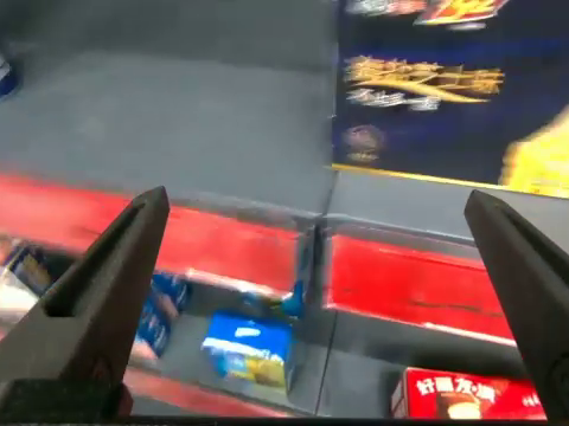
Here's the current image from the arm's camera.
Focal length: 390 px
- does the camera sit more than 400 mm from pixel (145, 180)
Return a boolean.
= false
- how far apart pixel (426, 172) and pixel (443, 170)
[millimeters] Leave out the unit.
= 9
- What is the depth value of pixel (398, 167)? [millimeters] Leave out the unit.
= 199
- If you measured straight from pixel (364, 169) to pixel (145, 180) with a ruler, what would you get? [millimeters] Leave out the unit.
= 119
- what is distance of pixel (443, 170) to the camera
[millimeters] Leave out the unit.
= 193
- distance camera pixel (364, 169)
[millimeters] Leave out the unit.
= 205
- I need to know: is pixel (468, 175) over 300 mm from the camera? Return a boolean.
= false
